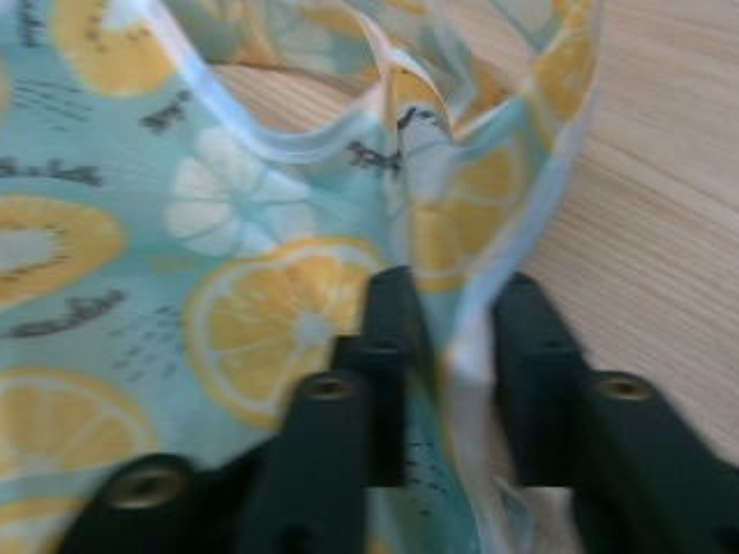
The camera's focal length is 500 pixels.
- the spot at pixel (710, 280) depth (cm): 11.6
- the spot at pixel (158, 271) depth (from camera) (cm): 13.2
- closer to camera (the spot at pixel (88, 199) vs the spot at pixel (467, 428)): spot at pixel (467, 428)
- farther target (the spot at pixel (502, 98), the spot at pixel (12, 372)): spot at pixel (502, 98)
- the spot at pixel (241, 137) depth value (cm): 14.9
